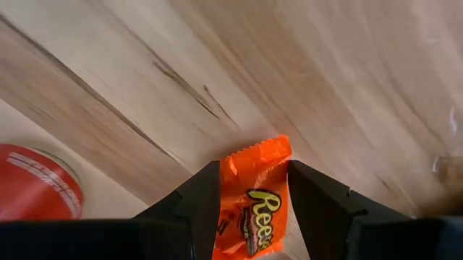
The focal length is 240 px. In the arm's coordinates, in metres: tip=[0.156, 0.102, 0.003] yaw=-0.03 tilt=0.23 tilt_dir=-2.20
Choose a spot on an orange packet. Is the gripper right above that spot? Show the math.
Orange packet: at (253, 217)
Spot straight below the gripper: (259, 170)
Gap right in the picture: about -0.002 m
Gap up in the picture: about -0.014 m
Picture right, in the arm's axes = (cos(yaw), sin(yaw)) = (cos(-0.03), sin(-0.03)) = (1.000, -0.030)
Picture up, in the arm's axes = (-sin(yaw), cos(yaw)) = (0.030, 1.000)
Move = gap right * picture right + gap up * picture up = -0.002 * (1.000, -0.030) + (-0.014) * (0.030, 1.000) = (-0.002, -0.014) m
Target = tip + move = (0.156, 0.102) + (-0.002, -0.014) = (0.154, 0.088) m
Length of the move = sqrt((-0.002)^2 + (-0.014)^2) = 0.014 m
Lined up (within 0.02 m)? 0.014 < 0.02, so yes
